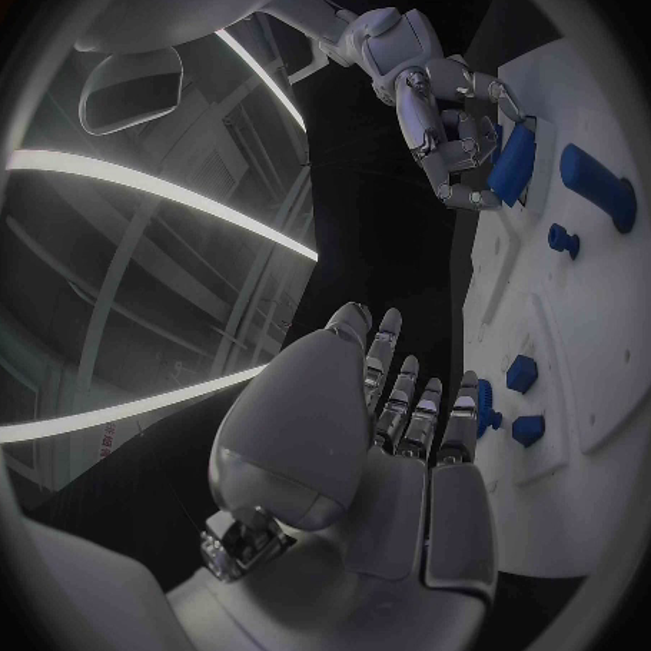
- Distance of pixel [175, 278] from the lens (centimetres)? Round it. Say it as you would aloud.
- one hundred eighty-four centimetres
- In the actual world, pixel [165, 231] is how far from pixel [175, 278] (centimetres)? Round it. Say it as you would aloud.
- forty-six centimetres
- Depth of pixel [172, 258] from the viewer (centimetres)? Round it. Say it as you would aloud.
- one hundred seventy-five centimetres
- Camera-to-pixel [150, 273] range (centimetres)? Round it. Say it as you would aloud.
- one hundred fifty-seven centimetres
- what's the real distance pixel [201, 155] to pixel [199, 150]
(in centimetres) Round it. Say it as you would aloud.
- five centimetres
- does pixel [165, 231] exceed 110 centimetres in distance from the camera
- yes
